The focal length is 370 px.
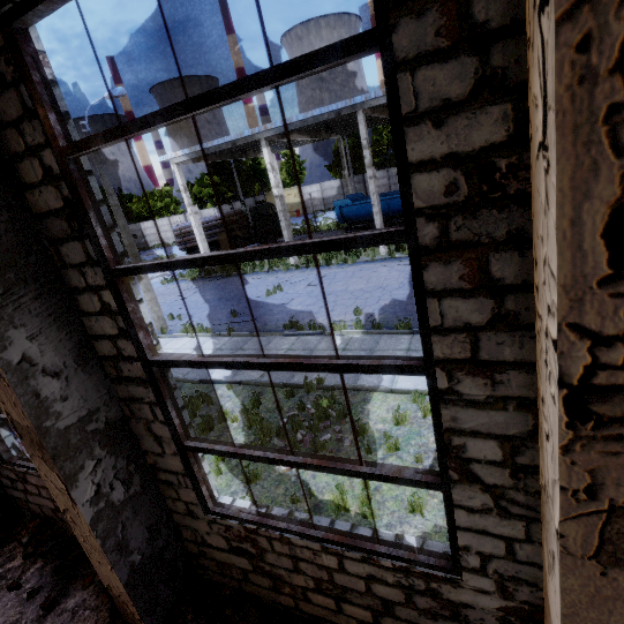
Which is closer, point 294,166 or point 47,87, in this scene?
point 47,87

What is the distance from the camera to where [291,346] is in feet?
41.2

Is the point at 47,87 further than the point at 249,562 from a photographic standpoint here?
No

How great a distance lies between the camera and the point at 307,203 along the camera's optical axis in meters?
49.9

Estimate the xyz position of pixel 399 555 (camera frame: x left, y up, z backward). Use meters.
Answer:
(-0.82, -2.24, -3.50)

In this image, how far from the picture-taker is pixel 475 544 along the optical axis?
9.91 ft

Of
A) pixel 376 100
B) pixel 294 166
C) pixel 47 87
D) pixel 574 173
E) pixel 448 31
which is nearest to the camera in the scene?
pixel 574 173

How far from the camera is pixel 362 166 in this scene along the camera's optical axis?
154 feet

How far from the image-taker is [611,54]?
3.20 feet

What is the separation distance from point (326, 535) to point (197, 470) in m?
1.61

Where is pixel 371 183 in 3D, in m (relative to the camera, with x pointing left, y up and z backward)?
(-3.29, 7.02, -19.70)

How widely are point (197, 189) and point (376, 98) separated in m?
36.6

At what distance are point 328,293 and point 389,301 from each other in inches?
136

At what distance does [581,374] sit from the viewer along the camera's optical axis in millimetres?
1369

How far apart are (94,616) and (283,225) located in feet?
66.3

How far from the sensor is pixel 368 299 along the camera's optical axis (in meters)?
15.1

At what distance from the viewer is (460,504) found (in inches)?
115

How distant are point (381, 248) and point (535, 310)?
768 inches

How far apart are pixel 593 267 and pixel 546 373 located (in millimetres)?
746

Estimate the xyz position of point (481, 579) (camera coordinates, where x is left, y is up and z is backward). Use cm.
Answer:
(-142, -223, -316)

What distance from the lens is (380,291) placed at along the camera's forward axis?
15.6 m

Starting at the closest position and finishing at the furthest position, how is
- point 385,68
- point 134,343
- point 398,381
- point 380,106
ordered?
point 385,68 → point 134,343 → point 398,381 → point 380,106

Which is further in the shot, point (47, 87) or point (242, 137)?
point (242, 137)
